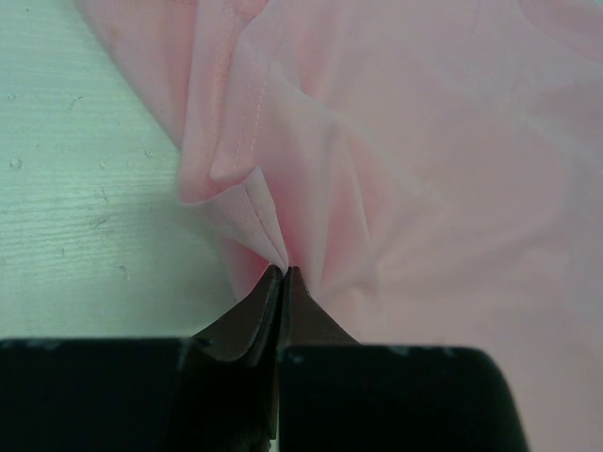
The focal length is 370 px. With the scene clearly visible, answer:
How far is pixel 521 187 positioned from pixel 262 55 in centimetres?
20.4

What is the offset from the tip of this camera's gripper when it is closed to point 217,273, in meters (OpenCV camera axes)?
(-0.038, 0.005, 0.043)

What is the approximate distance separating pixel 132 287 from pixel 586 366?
34.0cm

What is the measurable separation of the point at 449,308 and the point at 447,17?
0.626 ft

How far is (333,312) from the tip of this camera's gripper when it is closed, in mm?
73

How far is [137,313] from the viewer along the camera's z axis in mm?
179

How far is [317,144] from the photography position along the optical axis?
0.20 m

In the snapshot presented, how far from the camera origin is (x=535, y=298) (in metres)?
0.27

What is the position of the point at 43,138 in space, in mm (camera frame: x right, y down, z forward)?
(-115, -41, 165)

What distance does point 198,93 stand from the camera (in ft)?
0.60

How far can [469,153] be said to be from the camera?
0.25 meters

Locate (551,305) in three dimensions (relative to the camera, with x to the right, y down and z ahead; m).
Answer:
(0.191, 0.057, 0.277)

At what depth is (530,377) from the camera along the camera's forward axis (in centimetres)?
27.1

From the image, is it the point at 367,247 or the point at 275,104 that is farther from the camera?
the point at 367,247

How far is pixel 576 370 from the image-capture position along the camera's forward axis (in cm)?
28.8

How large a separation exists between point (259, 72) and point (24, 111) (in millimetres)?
109

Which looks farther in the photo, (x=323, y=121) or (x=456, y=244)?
(x=456, y=244)

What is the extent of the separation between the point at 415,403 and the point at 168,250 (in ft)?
0.56

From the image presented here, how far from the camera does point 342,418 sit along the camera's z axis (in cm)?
2.9

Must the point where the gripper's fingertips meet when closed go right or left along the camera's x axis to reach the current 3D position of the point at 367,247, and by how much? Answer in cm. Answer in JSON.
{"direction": "right", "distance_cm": 4.4}

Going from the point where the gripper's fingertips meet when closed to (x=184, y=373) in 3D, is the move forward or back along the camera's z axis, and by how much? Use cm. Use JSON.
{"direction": "back", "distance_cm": 11.6}

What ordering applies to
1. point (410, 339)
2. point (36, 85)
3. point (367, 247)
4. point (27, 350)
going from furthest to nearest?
point (410, 339)
point (367, 247)
point (36, 85)
point (27, 350)

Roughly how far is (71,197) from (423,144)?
200mm

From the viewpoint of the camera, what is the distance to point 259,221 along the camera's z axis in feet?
0.56

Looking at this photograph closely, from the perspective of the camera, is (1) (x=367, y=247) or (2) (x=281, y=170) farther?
(1) (x=367, y=247)

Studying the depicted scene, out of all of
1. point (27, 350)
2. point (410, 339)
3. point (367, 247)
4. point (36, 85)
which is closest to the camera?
point (27, 350)

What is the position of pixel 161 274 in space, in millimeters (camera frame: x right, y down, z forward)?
(-68, 22, 183)
